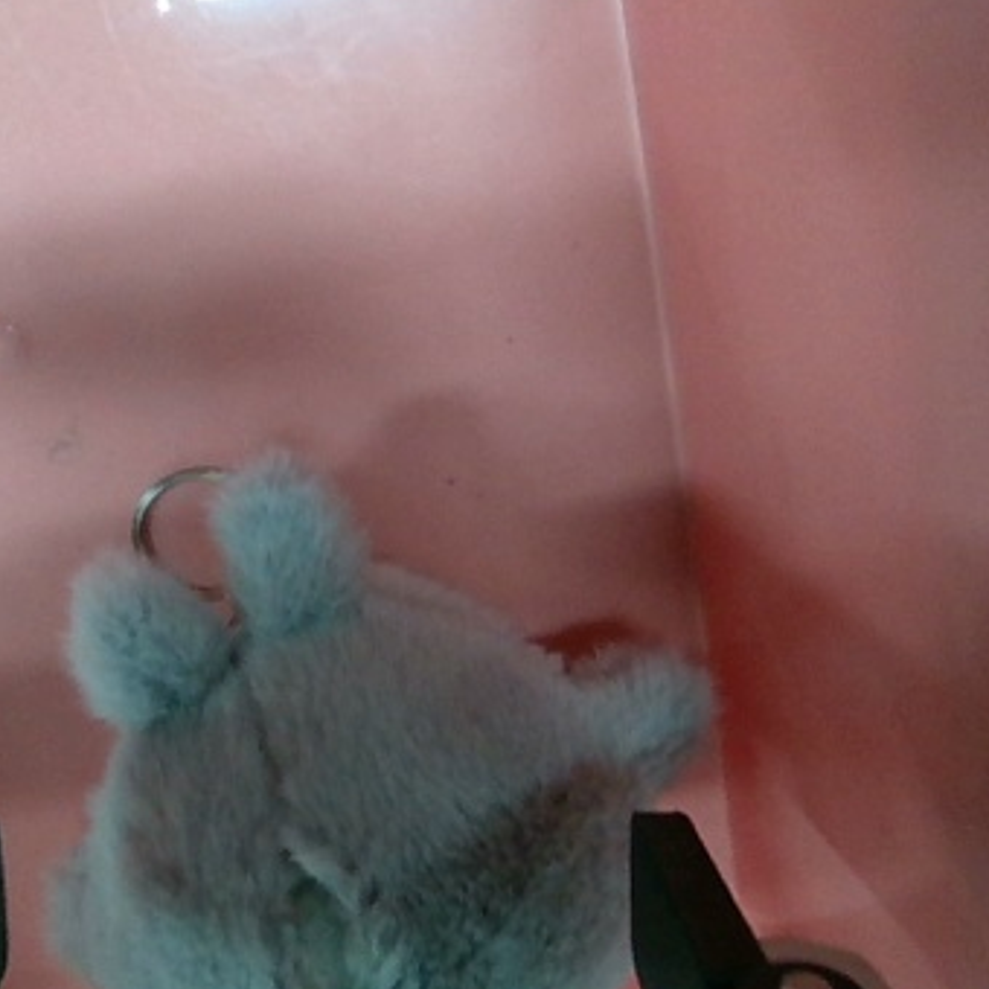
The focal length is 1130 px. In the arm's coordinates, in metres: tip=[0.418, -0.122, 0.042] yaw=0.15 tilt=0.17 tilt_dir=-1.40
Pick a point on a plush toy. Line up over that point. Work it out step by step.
Plush toy: at (341, 891)
Going straight down, the gripper lands at: (316, 841)
Error right in the picture ≈ 0.005 m
Error up in the picture ≈ 0.006 m (as if seen from straight overhead; perspective puts the point's pixel below the landing spot)
Picture right, in the arm's axes = (cos(yaw), sin(yaw)) = (cos(0.15), sin(0.15)) = (0.989, 0.149)
Picture up, in the arm's axes = (-sin(yaw), cos(yaw)) = (-0.149, 0.989)
Move = error right × picture right + error up × picture up = 0.005 × (0.989, 0.149) + 0.006 × (-0.149, 0.989) = (0.004, 0.007) m
Goal = tip + move = (0.418, -0.122) + (0.004, 0.007) = (0.422, -0.115) m
Length of the move = √(0.004² + 0.007²) = 0.008 m
Already lined up (within 0.02 m)? 0.008 < 0.02, so yes
